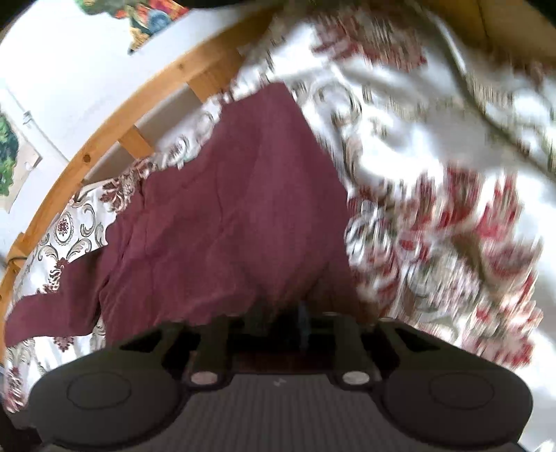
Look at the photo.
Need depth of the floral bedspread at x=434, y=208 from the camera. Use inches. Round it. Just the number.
6
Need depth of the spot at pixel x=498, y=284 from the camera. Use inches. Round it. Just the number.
4
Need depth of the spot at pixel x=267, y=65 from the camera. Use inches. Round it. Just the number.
13
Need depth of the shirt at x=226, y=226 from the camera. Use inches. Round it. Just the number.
11
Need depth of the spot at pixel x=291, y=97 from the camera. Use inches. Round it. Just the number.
10
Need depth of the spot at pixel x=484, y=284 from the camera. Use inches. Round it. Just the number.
5
